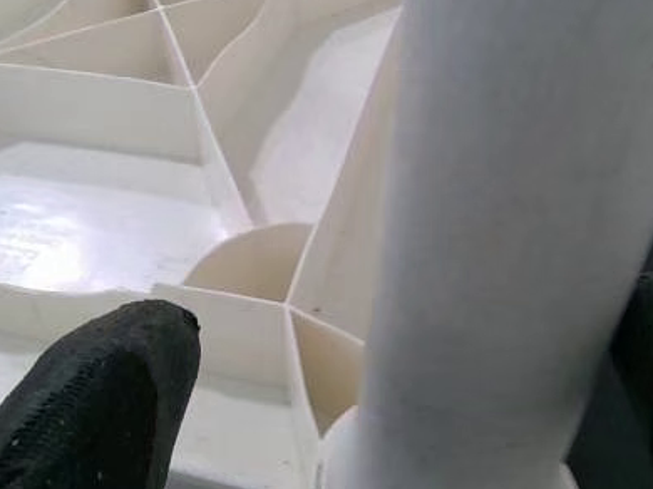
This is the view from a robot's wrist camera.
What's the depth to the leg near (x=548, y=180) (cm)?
7 cm or so.
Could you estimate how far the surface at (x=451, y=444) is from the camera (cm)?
Close to 10 cm.
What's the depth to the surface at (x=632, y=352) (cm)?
Somewhere near 8 cm.
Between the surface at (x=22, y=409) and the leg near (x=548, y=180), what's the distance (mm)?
I'd say 58 mm.
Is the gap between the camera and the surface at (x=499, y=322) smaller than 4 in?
yes
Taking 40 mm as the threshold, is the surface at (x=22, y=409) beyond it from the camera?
yes
